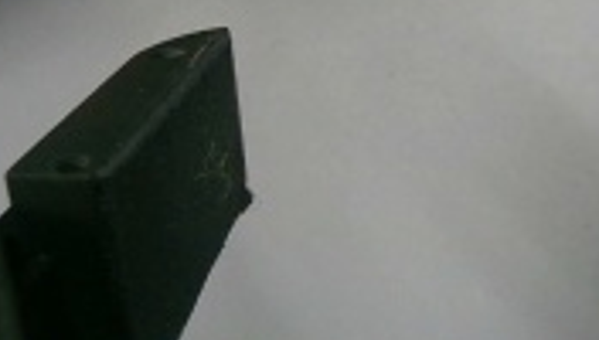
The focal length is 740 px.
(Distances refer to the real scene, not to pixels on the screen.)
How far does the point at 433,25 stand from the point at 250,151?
0.187 ft

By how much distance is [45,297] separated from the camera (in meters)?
0.079

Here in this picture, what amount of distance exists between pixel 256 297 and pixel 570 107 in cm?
8.3

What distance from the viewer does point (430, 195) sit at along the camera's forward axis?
0.547ft

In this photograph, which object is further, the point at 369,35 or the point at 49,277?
the point at 369,35

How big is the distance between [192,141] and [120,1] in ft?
0.550

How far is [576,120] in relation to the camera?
15.8cm

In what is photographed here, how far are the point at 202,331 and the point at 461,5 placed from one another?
101 millimetres

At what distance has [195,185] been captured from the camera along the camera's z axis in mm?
94

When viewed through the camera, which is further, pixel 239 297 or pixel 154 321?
pixel 239 297

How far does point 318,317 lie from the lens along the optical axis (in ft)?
0.543

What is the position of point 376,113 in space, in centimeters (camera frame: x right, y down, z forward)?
(1.9, -1.4, 18.3)

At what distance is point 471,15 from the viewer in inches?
7.24

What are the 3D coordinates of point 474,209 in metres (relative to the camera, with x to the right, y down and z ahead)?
(0.039, 0.009, 0.160)

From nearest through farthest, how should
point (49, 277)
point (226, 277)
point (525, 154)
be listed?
point (49, 277), point (525, 154), point (226, 277)

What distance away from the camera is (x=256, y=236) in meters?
0.183

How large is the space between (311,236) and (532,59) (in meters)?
0.067

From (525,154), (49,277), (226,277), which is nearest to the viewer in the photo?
(49,277)

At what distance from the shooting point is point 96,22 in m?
0.246

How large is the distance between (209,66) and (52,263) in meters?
0.031

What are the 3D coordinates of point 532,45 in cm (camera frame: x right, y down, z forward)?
(5.7, -3.0, 17.2)

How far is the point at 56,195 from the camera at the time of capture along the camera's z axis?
0.246ft
